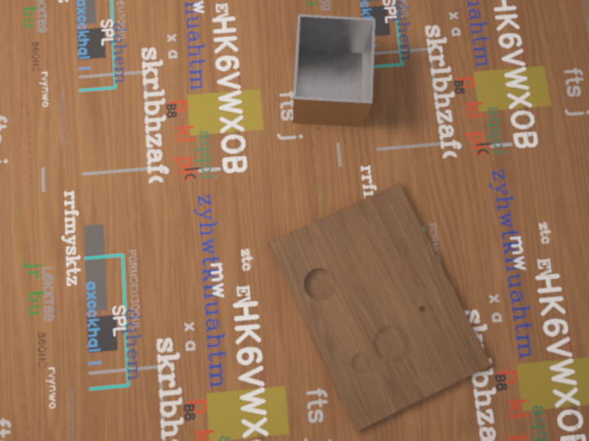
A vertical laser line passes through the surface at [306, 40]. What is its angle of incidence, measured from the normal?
90°
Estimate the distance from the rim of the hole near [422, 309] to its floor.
4 mm
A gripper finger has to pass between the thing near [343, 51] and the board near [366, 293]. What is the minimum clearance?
75 mm
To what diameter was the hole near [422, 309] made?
6 mm
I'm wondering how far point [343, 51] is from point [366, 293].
272 mm
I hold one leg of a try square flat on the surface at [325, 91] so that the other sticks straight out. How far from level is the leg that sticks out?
90°
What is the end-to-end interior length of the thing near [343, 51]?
84 mm
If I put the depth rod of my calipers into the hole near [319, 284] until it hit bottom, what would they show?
8 mm
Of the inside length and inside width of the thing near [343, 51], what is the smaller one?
72 mm
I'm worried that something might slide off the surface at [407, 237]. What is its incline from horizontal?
0°
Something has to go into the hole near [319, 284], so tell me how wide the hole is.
33 mm
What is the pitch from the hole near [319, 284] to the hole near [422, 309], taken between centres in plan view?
110 mm
